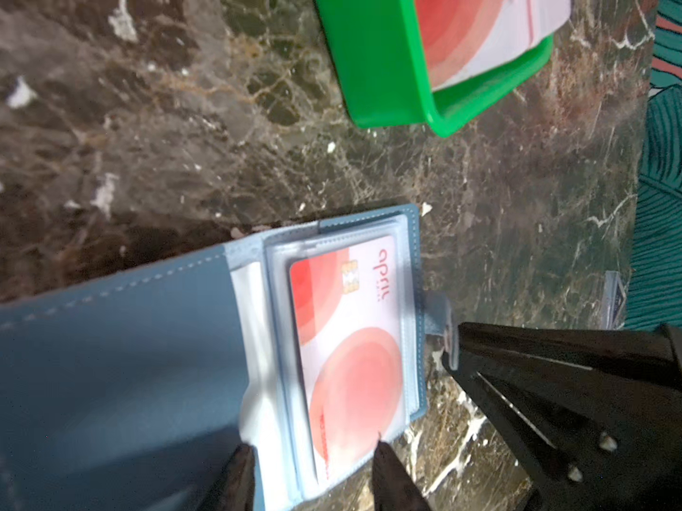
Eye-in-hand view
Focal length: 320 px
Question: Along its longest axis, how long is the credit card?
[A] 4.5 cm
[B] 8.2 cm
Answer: B

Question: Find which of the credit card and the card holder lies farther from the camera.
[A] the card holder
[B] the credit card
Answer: B

